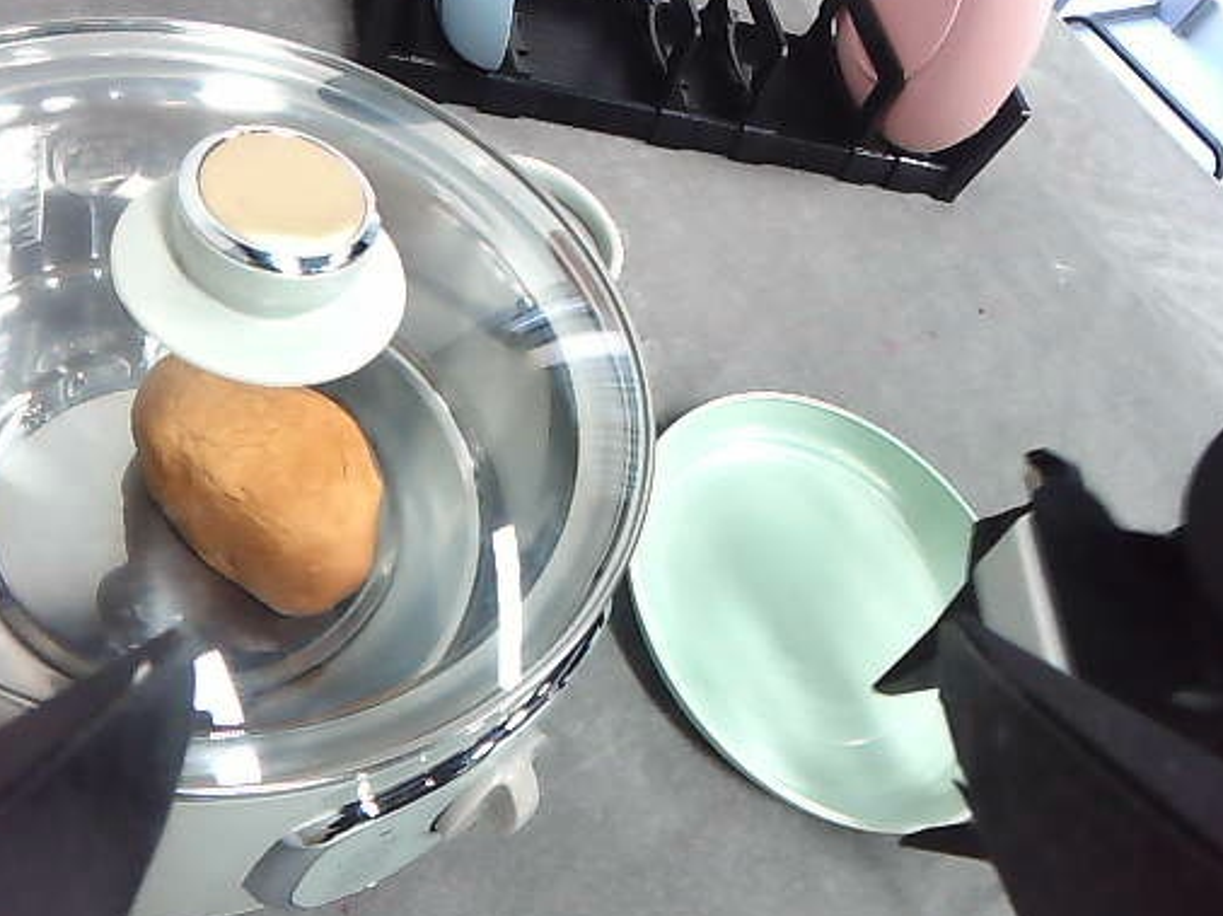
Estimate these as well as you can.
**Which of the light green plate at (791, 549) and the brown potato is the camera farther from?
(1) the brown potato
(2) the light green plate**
(2) the light green plate

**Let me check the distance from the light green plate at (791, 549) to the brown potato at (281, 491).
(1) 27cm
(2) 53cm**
(1) 27cm

